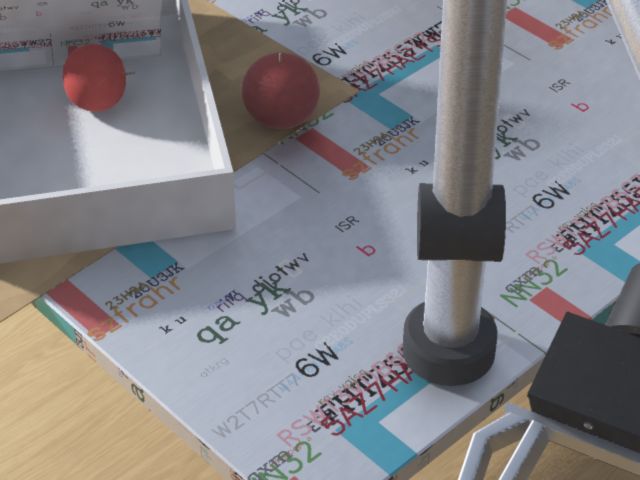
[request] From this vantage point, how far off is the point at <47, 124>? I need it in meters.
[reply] 1.59 metres
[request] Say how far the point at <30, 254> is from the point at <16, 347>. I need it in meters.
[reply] 0.82 metres
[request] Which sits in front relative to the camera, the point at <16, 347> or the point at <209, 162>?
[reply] The point at <209, 162>
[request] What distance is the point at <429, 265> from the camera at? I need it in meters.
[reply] 1.27 metres
